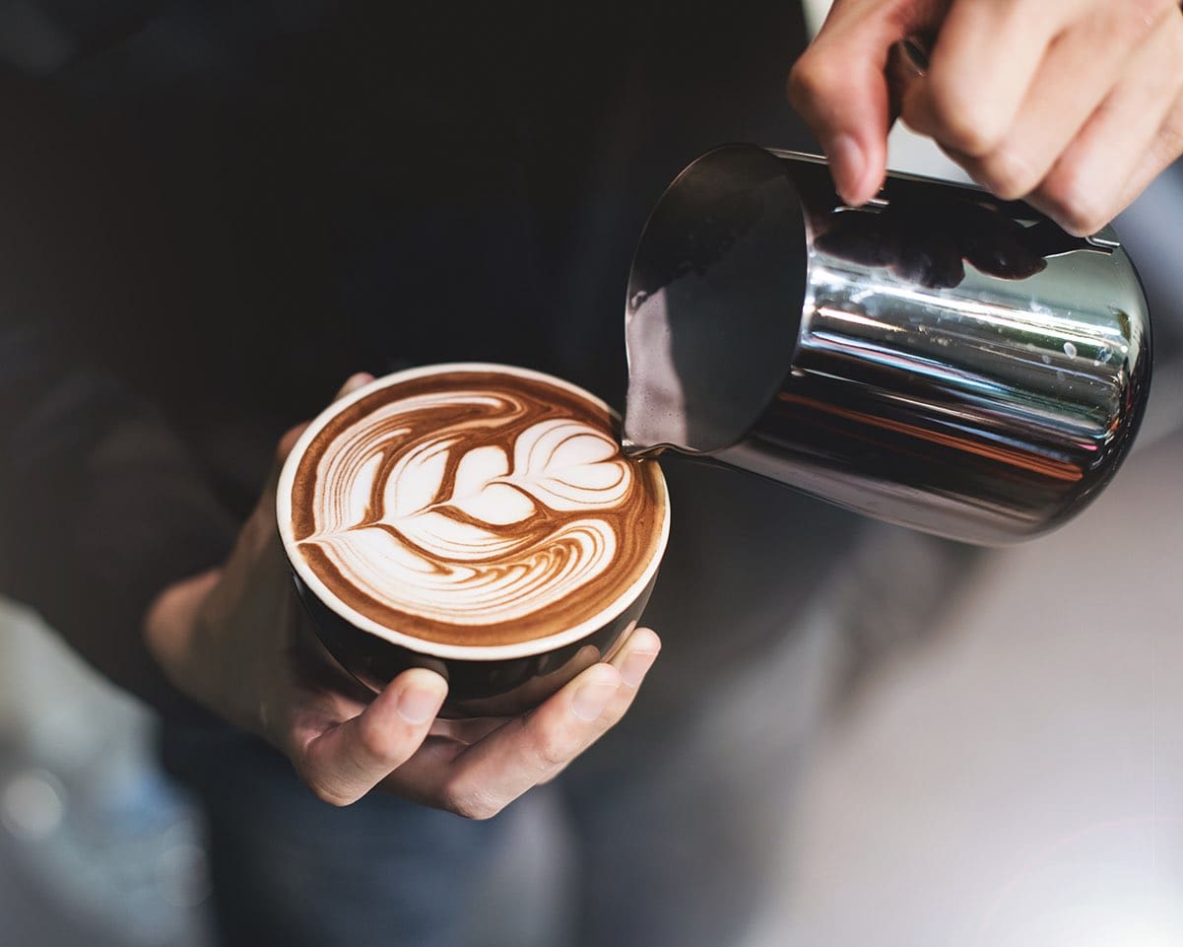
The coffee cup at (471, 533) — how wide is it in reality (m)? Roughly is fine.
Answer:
0.10
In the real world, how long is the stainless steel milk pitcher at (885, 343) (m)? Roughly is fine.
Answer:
0.12
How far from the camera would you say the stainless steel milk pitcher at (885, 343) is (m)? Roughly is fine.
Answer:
0.30
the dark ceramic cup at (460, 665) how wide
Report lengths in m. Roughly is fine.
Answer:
0.09
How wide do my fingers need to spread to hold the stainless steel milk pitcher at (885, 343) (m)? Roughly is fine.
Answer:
0.08
